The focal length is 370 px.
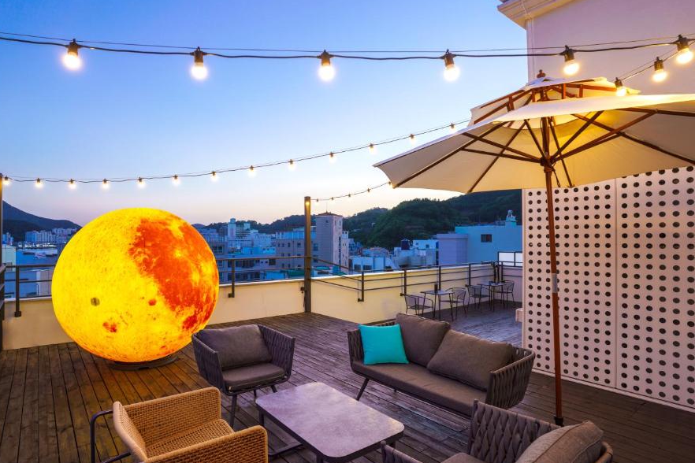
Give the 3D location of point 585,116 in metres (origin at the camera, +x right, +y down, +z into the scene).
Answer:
(1.79, -0.86, 2.89)

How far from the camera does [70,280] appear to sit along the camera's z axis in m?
3.57

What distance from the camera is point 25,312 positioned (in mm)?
5355

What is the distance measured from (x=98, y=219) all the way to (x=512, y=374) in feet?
13.9

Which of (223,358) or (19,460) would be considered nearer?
(19,460)

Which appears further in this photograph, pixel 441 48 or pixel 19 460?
pixel 441 48

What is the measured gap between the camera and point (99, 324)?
3.47 m

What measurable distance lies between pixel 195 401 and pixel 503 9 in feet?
19.1

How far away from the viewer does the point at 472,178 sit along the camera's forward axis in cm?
377

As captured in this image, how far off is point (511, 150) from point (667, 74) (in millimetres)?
2345

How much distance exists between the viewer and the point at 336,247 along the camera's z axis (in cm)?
1854

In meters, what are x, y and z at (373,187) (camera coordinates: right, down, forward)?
(0.60, -1.04, 8.91)

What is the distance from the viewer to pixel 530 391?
407cm

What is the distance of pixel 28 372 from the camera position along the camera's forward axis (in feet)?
14.2

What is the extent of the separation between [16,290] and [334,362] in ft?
15.9

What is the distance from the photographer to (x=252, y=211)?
19.8 meters

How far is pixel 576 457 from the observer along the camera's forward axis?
150cm

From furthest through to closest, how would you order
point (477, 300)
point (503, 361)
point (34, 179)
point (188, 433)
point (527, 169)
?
point (477, 300) > point (34, 179) > point (527, 169) > point (503, 361) > point (188, 433)

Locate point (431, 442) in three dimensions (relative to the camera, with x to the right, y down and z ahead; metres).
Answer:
(0.66, 1.68, 2.91)

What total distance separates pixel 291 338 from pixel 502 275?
9212 mm

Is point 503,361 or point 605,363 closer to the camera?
point 503,361

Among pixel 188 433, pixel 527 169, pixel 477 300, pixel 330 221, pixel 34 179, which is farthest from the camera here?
pixel 330 221

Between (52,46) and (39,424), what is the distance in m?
3.29
